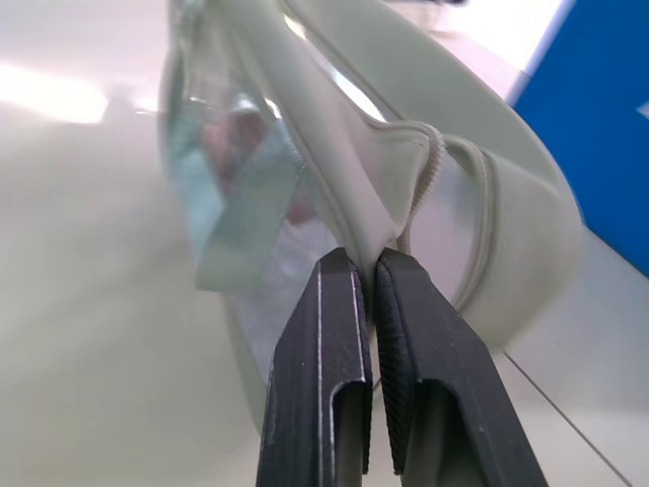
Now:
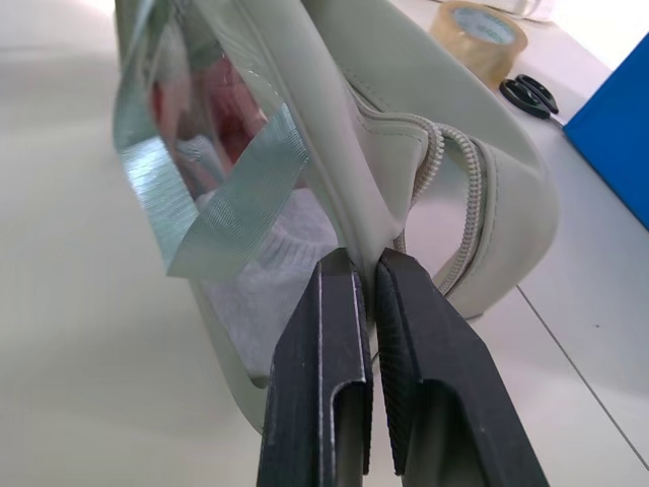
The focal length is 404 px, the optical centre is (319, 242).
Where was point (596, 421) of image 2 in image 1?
[573, 449]
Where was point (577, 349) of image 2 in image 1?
[539, 370]
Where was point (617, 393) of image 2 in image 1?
[587, 410]
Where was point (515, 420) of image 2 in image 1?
on the gripper
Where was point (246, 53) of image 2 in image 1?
moved
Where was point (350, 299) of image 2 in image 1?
on the gripper
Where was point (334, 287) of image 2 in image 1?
on the gripper
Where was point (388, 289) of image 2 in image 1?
on the gripper
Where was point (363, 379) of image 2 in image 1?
on the gripper
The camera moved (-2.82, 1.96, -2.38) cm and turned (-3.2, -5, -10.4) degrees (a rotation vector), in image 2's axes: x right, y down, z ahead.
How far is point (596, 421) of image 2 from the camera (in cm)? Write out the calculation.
In image 1: (573, 449)
Lens distortion: small
Without the rotation = (573, 449) rotated by (3.2, 5, 10.4) degrees = (574, 478)
Parallax in y = 478 - 421 = 57 px
Pixels from centre = 478 - 242 = 236 px
Depth = (focal length * move down - pixels from centre * move ahead) / parallax = (404 * 1.96 - 236 * (-2.38)) / 57 = (791.84 - (-561.68)) / 57 = 1353.52 / 57 = 23.7 cm
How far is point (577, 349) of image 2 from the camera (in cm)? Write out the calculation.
In image 1: (539, 370)
Lens distortion: small
Without the rotation = (539, 370) rotated by (3.2, 5, 10.4) degrees = (556, 393)
Parallax in y = 393 - 349 = 44 px
Pixels from centre = 393 - 242 = 151 px
Depth = (focal length * move down - pixels from centre * move ahead) / parallax = (404 * 1.96 - 151 * (-2.38)) / 44 = (791.84 - (-359.38)) / 44 = 1151.22 / 44 = 26.2 cm
